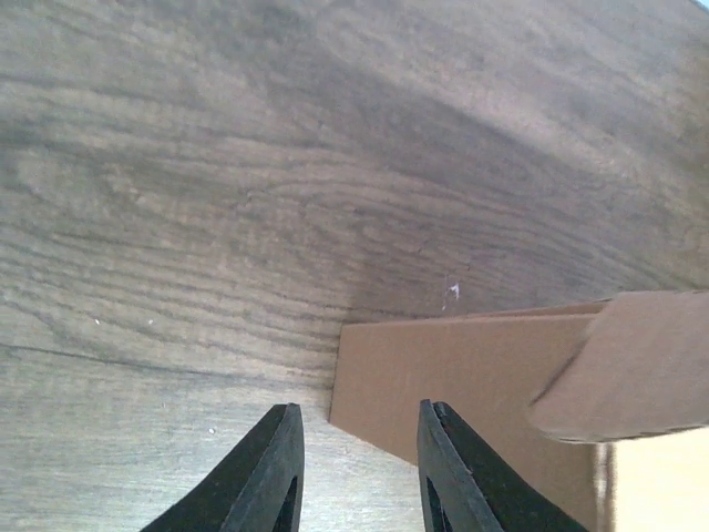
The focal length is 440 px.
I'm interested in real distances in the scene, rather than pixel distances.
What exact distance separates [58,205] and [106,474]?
138mm

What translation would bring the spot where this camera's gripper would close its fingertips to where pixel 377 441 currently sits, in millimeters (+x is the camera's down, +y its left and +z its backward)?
(49, -8, -116)

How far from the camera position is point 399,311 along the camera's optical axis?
0.980ft

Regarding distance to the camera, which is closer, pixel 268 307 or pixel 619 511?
pixel 619 511

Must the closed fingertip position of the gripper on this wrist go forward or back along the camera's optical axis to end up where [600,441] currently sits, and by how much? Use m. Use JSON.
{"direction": "back", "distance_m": 0.019}

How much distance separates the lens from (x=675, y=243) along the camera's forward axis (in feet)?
1.492

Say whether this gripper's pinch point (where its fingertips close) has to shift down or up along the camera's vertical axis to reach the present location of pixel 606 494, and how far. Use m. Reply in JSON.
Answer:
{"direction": "down", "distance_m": 0.022}

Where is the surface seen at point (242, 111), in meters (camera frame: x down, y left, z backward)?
(-0.099, 0.073, -0.270)

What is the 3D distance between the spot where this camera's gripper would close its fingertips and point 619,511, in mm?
72

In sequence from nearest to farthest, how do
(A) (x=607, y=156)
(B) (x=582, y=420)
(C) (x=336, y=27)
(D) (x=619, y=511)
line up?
(B) (x=582, y=420) → (D) (x=619, y=511) → (C) (x=336, y=27) → (A) (x=607, y=156)

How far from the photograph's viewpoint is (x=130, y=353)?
8.87 inches

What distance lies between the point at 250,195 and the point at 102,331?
0.111 metres

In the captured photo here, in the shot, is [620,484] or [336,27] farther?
[336,27]

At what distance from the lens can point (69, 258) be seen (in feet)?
0.720

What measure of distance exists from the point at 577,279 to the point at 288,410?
1.184 feet

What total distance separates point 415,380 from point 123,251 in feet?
0.548

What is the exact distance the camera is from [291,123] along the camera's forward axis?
0.284m

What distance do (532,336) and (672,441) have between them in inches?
1.83

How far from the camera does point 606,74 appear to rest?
1.462 feet

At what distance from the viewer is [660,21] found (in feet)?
1.665

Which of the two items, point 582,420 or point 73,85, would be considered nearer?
point 582,420

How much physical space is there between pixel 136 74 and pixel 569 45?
1.302 feet

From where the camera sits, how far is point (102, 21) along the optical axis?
0.242 meters

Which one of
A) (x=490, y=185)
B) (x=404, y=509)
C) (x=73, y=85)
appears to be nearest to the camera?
(x=73, y=85)

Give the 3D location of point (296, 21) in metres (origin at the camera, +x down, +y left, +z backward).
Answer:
(-0.171, 0.043, -0.296)

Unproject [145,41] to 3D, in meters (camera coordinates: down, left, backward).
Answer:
(-0.133, 0.125, -0.251)

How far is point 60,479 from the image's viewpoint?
205 mm
